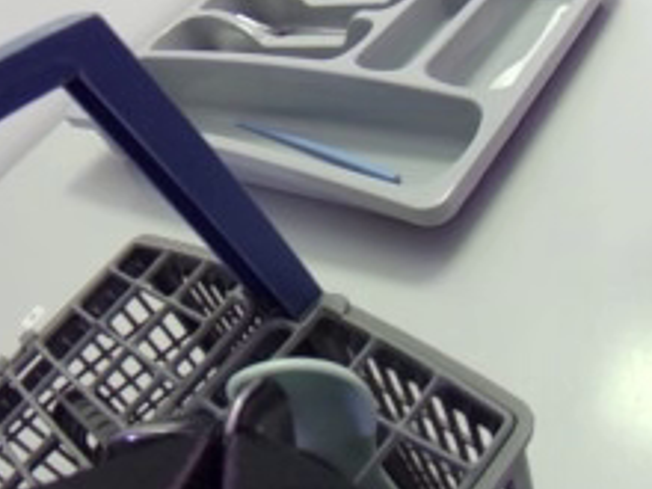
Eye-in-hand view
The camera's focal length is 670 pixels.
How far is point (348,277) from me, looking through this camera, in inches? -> 13.5
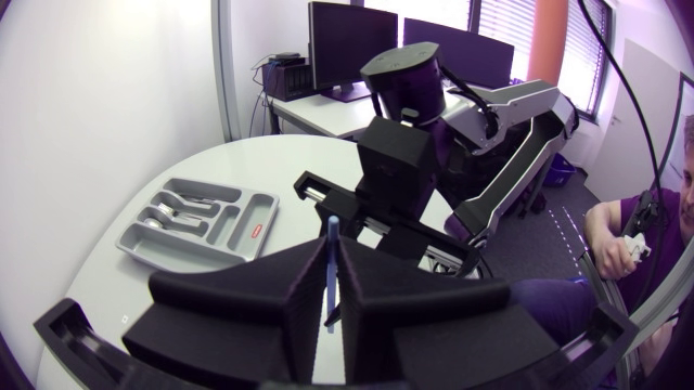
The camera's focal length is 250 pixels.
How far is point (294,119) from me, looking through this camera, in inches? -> 46.2
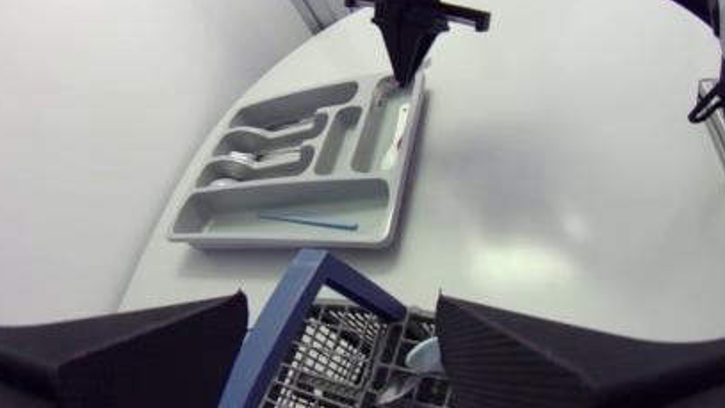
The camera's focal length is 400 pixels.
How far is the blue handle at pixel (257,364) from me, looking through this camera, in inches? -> 5.9
